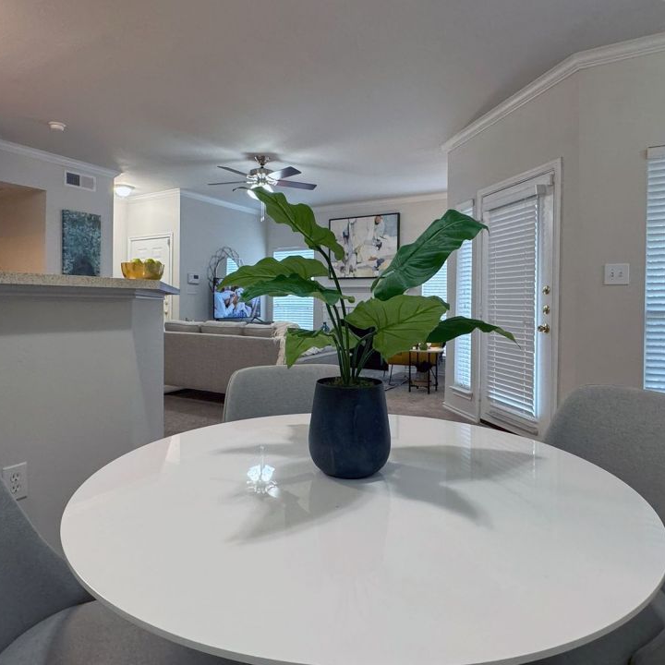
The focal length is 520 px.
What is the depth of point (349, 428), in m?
0.881
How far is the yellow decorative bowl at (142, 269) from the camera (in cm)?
188.7
